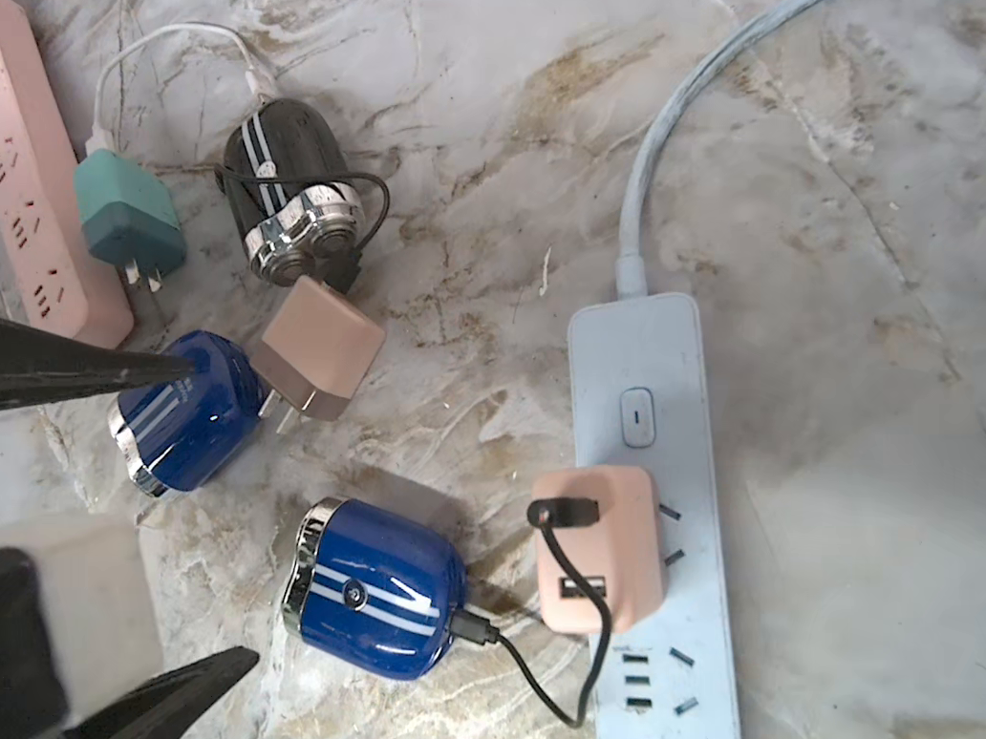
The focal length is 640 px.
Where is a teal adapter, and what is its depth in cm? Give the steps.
Pixel: (125, 205)
Endpoints: (99, 258), (155, 178)
Size in the image = √((155 − 99)² + (258 − 178)²) = 98 px
Physical size ≈ 4.9 cm
Depth = focal length × physical size / size in the image = 640 × 4.9 / 98 = 32.0 cm
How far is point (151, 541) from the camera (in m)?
0.32
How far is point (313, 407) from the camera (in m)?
0.27
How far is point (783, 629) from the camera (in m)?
0.21
